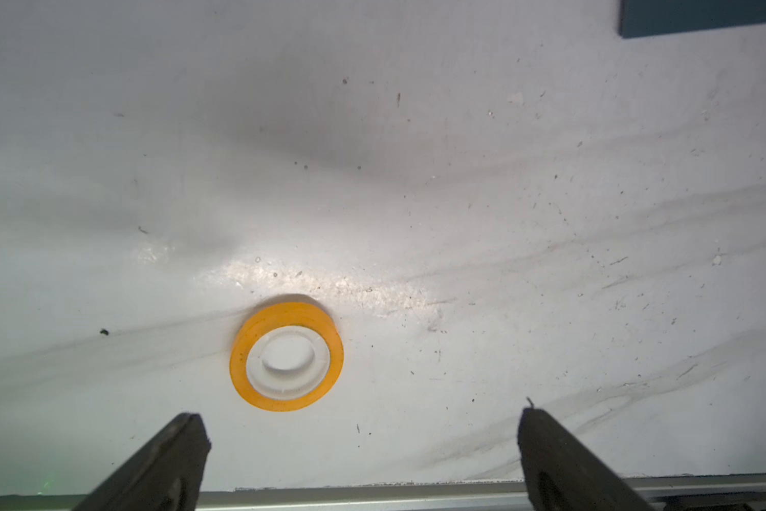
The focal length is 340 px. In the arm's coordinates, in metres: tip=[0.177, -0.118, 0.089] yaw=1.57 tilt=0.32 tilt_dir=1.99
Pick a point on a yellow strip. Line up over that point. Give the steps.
Yellow strip: pixel (288, 314)
Where the gripper would land: (301, 285)
Gap right in the image: about -0.007 m
Gap up in the image: about -0.009 m
Image right, in the arm's axes = (cos(yaw), sin(yaw)) = (cos(1.57), sin(1.57)) = (0.001, 1.000)
Image up, in the arm's axes = (-sin(yaw), cos(yaw)) = (-1.000, 0.001)
Move = gap right * image right + gap up * image up = -0.007 * (0.001, 1.000) + (-0.009) * (-1.000, 0.001) = (0.009, -0.007) m
Target = tip + move = (0.177, -0.118) + (0.009, -0.007) = (0.186, -0.125) m
Distance to move = sqrt(0.009^2 + (-0.007)^2) = 0.011 m
Lined up before the move (within 0.02 m)? 0.011 < 0.02, so yes
